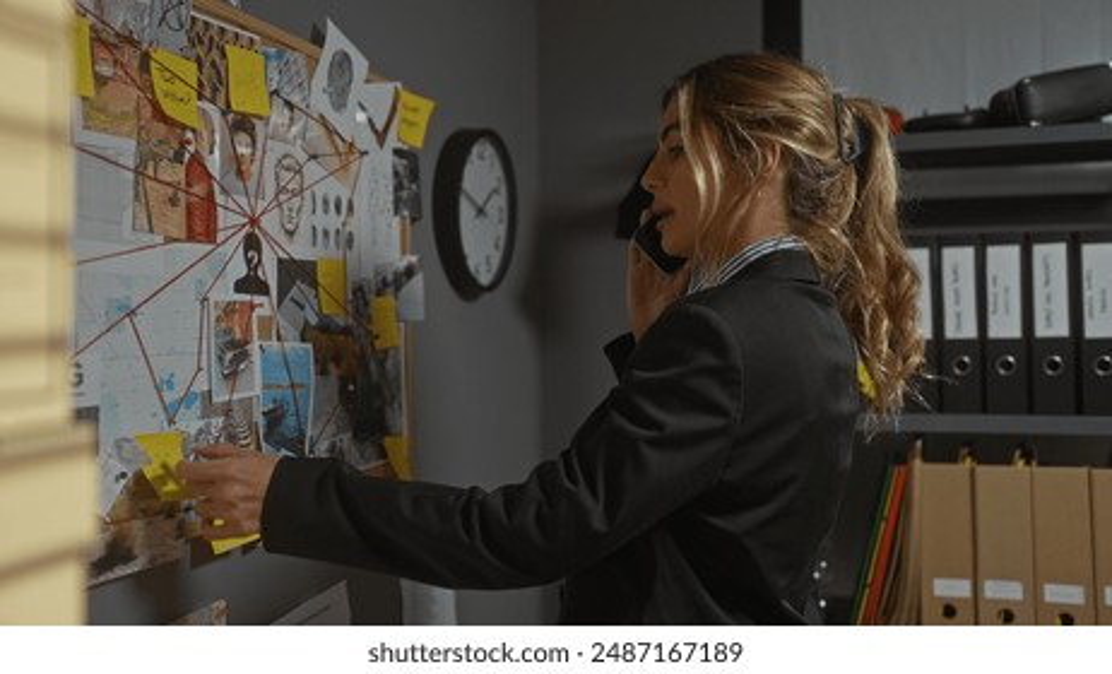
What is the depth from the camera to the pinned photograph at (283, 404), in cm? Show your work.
Opposite edges: (286, 341), (286, 454)
True size across the line of sight ~ 12.2 cm
Size in the image = 454 - 341 = 113 px
Focal length ~ 1060 px
Distance = focal length * true size / size in the image = 1060 * 12.2 / 113 = 114.4 cm
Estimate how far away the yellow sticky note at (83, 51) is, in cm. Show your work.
Opposite edges: (80, 15), (85, 98)
True size across the line of sight ~ 6.8 cm
Size in the image = sqrt((85 - 80)**2 + (98 - 15)**2) = 83 px
Distance = focal length * true size / size in the image = 1060 * 6.8 / 83 = 86.8 cm
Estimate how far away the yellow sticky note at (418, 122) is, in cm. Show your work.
Opposite edges: (416, 93), (417, 149)
True size across the line of sight ~ 7.8 cm
Size in the image = sqrt((417 - 416)**2 + (149 - 93)**2) = 56 px
Distance = focal length * true size / size in the image = 1060 * 7.8 / 56 = 147.6 cm
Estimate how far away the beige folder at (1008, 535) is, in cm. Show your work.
Opposite edges: (1002, 466), (1006, 624)
True size across the line of sight ~ 23.3 cm
Size in the image = sqrt((1006 - 1002)**2 + (624 - 466)**2) = 158 px
Distance = focal length * true size / size in the image = 1060 * 23.3 / 158 = 156.3 cm
